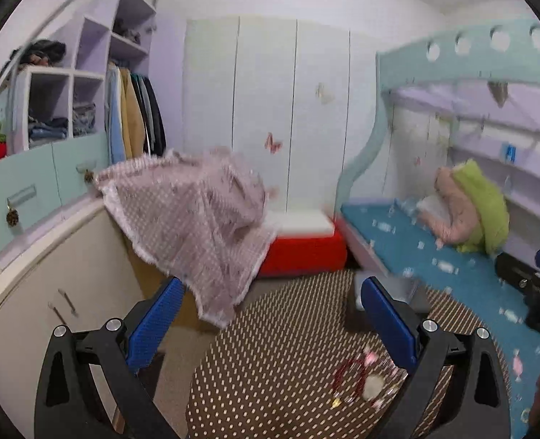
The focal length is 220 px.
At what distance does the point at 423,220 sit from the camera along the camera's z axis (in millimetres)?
1304

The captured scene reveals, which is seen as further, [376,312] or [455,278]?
[455,278]

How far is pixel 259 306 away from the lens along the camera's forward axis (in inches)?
15.72

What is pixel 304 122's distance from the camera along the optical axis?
139.6 cm

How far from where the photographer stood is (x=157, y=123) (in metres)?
1.13

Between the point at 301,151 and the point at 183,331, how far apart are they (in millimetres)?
1381

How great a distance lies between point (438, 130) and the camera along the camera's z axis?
140.9cm

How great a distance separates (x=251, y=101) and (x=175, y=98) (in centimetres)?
51.1

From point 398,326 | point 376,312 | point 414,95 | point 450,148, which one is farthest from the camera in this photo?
point 450,148

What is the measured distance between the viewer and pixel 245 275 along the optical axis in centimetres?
112.6

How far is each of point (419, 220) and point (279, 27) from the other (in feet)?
5.59

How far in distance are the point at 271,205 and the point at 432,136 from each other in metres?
1.54

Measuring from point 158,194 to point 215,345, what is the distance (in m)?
0.63

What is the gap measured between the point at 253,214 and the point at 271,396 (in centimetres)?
108.7

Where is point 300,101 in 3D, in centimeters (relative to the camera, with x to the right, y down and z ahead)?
(20.6, -79.9, 133.0)

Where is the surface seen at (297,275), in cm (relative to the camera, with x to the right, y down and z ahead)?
(18.8, 39.0, 149.3)

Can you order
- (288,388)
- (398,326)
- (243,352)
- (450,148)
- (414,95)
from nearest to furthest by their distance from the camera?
(398,326) → (288,388) → (243,352) → (414,95) → (450,148)

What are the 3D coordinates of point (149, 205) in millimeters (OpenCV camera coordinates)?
(-473, -55, 772)

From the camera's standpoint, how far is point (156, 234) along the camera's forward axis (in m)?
0.81

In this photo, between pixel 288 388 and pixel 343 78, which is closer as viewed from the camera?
pixel 288 388

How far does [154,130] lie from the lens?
1110 mm

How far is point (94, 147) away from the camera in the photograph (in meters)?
0.71

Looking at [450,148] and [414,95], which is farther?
[450,148]
